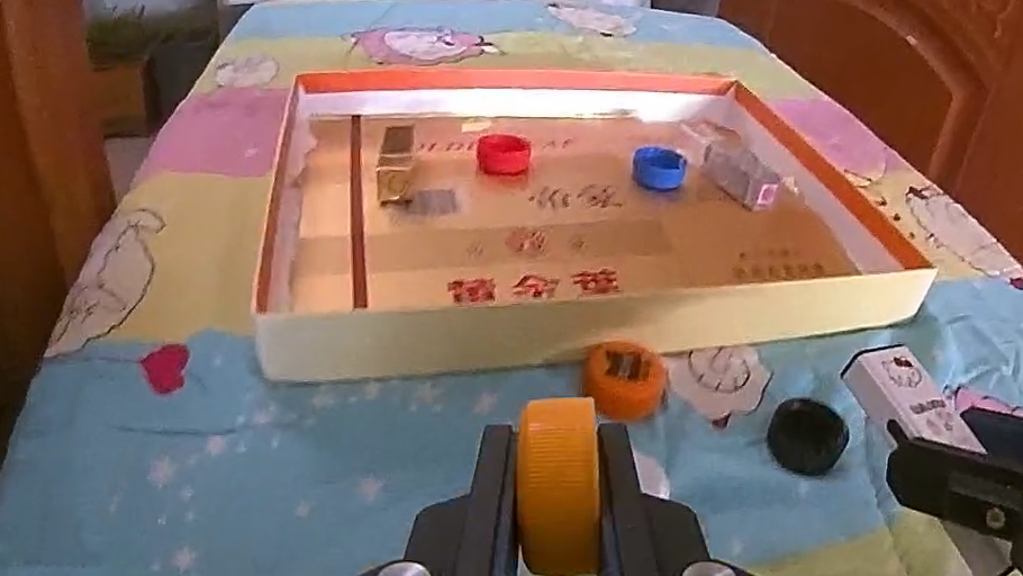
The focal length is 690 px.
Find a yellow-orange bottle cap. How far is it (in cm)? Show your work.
Pixel: (558, 516)
Edge pixels: (516, 487), (600, 487)
Size in the image = 600 - 516 = 84 px
True size ≈ 1.2 cm
Depth = focal length * true size / size in the image = 690 * 1.2 / 84 = 9.9 cm
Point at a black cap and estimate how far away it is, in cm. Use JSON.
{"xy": [805, 434], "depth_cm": 23.6}
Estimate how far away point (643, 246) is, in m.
0.334
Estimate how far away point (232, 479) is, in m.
0.198
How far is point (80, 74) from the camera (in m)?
0.268
